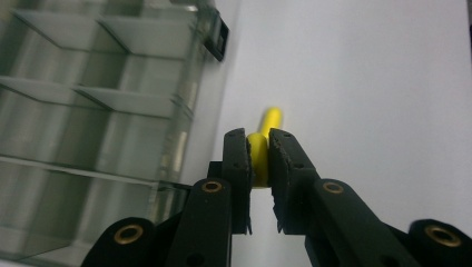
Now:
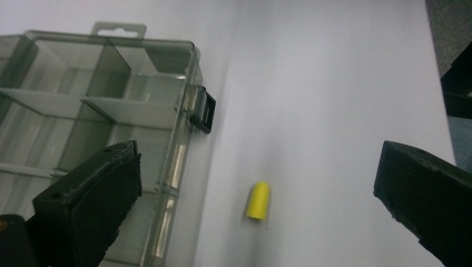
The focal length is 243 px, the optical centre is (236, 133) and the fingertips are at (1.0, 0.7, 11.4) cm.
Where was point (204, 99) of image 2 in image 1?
[218, 24]
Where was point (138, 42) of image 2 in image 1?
out of view
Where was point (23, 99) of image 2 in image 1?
[41, 25]
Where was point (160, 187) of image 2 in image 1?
[177, 99]
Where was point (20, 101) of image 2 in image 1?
[38, 28]
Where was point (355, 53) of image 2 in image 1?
out of view
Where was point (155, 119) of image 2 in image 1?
[169, 46]
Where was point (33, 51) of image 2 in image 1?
out of view
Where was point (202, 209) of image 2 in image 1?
[215, 134]
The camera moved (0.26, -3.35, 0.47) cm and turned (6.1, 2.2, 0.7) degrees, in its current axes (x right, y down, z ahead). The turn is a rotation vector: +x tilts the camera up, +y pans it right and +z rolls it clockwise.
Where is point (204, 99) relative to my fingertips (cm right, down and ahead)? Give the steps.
Match in image 1: (218, 24)
Lens distortion: small
Without the rotation = (218, 24) rotated by (-6.1, -2.2, -0.7) degrees = (208, 54)
Disparity in y = 54 − 99 = -45 px
Pixels from centre = 54 − 133 = -79 px
Depth = (focal length × move down − pixels from centre × move ahead) / disparity = (243 × (-3.35) − (-79) × 0.47) / (-45) = (-814.05 − (-37.13)) / (-45) = -776.92 / (-45) = 17.3 cm
Right of the camera = (x − centre x) × depth / focal length = (204 − 236) × 17.3 / 243 = -2.3 cm
Down from the camera = (y − centre y) × depth / focal length = (99 − 133) × 17.3 / 243 = -2.4 cm
From the fingertips = (right, down, depth) − fingertips = (-2.3, -2.4, 17.3) − (1.0, 0.7, 11.4) = (-3.3, -3.1, 5.9) cm
Is that point where the fingertips would close? no
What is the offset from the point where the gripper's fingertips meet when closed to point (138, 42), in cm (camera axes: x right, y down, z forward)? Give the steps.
Match in image 1: out of view, so can't triangulate
Depth by eye ≈ 17.1 cm
Right of the camera = (x − centre x) × depth / focal length = (138 − 236) × 17.1 / 243 = -6.9 cm
Down from the camera = (y − centre y) × depth / focal length = (42 − 133) × 17.1 / 243 = -6.4 cm
From the fingertips = (right, down, depth) − fingertips = (-6.9, -6.4, 17.1) − (1.0, 0.7, 11.4) = (-7.9, -7.1, 5.7) cm
Is that point where the fingertips would close? no
